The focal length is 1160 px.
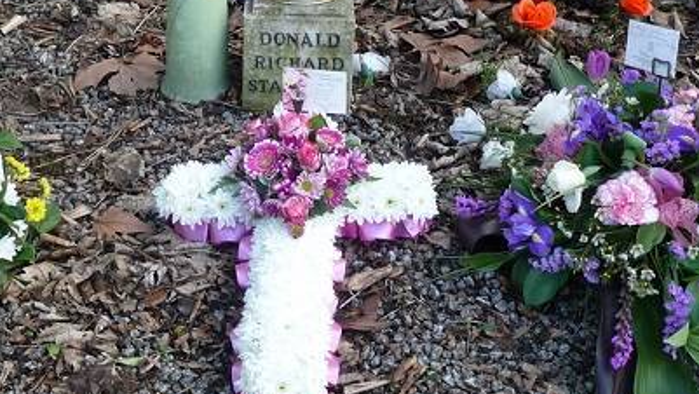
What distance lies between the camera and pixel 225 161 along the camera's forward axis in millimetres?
3115

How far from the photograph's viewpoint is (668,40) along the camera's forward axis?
9.82ft

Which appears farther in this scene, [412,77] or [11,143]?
[412,77]

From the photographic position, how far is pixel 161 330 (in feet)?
9.27

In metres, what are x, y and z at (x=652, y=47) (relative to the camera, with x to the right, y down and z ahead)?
(0.78, -0.38, 3.04)

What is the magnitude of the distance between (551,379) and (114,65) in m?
1.79

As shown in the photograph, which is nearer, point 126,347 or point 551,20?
point 126,347

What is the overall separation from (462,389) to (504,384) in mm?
100

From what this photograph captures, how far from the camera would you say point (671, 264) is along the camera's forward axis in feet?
8.95

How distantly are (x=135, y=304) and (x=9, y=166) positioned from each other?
20.3 inches

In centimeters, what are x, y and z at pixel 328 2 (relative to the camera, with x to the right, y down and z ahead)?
(-6, -57, 339)

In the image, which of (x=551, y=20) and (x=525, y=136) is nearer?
(x=525, y=136)

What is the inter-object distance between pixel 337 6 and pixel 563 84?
0.74m

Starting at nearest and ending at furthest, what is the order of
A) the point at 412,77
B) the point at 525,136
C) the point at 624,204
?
1. the point at 624,204
2. the point at 525,136
3. the point at 412,77

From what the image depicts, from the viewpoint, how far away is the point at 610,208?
2.72m

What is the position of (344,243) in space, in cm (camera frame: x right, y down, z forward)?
(-1, 12, 310)

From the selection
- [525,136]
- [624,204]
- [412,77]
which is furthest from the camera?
[412,77]

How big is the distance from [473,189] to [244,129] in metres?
0.66

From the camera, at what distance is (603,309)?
2.80 meters

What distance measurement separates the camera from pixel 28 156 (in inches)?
132

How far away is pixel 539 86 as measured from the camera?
12.3 feet

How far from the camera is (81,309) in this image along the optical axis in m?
2.86

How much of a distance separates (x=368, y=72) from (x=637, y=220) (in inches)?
49.1
